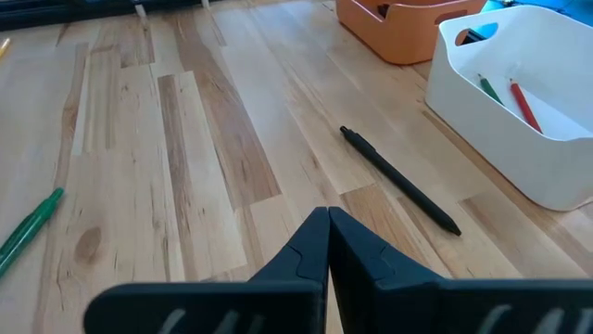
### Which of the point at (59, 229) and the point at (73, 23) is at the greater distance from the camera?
My answer is the point at (73, 23).

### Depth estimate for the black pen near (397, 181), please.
Looks like 26.1 cm.

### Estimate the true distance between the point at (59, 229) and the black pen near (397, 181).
The distance is about 27.6 cm.

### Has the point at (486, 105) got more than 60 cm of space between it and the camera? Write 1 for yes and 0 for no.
0

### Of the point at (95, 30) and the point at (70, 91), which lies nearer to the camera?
The point at (70, 91), it seems.

